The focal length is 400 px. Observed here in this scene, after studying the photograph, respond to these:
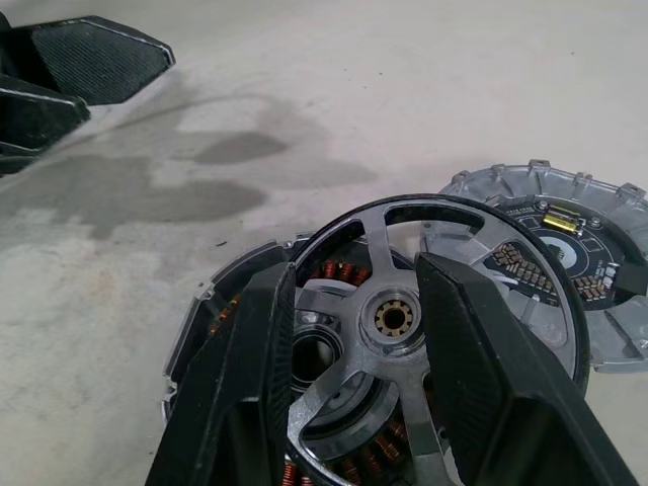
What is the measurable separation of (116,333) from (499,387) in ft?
0.465

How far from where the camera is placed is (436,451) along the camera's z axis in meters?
0.089

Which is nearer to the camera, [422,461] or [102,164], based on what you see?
[422,461]

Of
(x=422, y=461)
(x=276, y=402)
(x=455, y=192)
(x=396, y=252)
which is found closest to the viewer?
(x=276, y=402)

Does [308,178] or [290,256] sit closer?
[290,256]

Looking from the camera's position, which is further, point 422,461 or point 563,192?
point 563,192

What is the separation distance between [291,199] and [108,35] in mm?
93

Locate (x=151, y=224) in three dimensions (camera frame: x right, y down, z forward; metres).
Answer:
(-0.079, -0.008, 0.188)

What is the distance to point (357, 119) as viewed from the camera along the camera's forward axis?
8.36 inches

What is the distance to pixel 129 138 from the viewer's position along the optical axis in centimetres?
23.1

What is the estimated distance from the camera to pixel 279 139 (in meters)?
0.212

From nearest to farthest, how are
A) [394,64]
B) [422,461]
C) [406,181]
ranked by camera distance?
[422,461] → [406,181] → [394,64]

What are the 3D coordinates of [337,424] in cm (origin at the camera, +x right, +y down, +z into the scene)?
(0.4, 4.5, 9.8)

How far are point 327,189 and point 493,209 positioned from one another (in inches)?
3.52

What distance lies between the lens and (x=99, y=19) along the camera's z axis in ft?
0.432

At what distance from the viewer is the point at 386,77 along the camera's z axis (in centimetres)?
23.0

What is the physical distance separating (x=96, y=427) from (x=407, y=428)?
0.104 metres

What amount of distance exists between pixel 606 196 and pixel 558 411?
11.4 cm

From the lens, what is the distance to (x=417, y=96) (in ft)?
0.710

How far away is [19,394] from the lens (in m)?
0.142

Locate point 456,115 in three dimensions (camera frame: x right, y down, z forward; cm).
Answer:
(7.0, -6.4, 20.3)

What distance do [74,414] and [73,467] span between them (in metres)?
0.018

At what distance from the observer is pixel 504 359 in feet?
0.199
